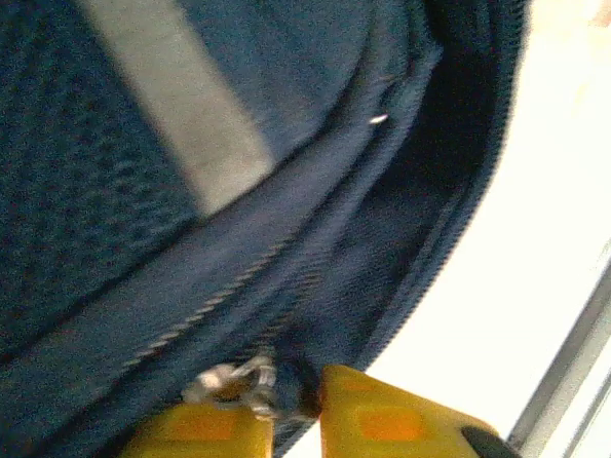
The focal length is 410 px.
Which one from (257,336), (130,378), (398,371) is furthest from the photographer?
(398,371)

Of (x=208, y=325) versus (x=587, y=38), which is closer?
(x=208, y=325)

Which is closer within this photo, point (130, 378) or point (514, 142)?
point (130, 378)

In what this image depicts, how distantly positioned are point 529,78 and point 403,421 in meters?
0.158

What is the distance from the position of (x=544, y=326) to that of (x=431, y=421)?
14.2 cm

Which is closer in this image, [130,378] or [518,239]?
[130,378]

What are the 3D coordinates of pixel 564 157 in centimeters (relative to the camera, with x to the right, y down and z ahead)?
(11.3, -3.1, 17.9)

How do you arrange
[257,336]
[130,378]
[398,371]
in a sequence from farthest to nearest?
[398,371] > [257,336] > [130,378]

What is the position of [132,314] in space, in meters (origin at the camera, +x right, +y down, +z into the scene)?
(-0.026, 0.013, 0.059)

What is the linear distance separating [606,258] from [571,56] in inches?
3.62

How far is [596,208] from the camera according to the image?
0.613 feet

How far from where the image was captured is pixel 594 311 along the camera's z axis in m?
0.190

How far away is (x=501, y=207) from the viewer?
16.9 cm

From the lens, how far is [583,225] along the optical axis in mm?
185

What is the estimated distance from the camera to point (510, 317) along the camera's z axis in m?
0.173

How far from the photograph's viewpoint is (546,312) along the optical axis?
0.180 m

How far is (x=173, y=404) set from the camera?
70 millimetres

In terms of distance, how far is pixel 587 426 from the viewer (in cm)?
19.2

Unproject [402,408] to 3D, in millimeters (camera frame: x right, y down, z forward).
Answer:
(17, 32, 71)

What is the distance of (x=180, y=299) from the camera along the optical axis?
0.209ft

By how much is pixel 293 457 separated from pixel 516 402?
0.103 m

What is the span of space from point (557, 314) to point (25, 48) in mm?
209

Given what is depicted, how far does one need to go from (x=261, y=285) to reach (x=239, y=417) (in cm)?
2.3
